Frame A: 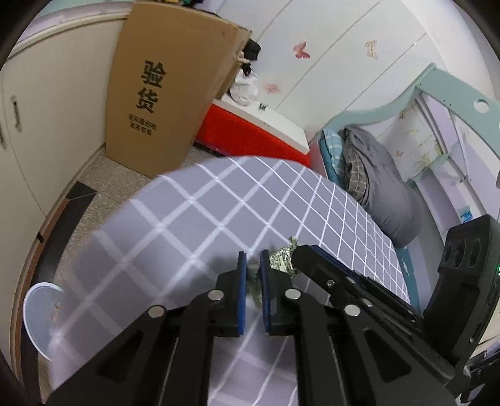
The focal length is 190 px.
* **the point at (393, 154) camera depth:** 134.2cm
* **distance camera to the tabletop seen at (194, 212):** 15.2cm
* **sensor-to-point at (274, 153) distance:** 116.8cm
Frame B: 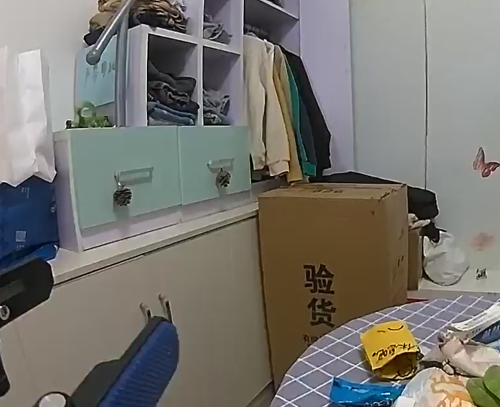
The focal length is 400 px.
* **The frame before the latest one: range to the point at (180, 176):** 16.3cm
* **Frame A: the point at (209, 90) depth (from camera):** 58.9cm
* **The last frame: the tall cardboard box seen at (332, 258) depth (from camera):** 123.9cm
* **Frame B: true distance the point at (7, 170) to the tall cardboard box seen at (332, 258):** 96.1cm
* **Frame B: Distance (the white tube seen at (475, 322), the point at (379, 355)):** 12.8cm
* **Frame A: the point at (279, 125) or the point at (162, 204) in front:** the point at (162, 204)
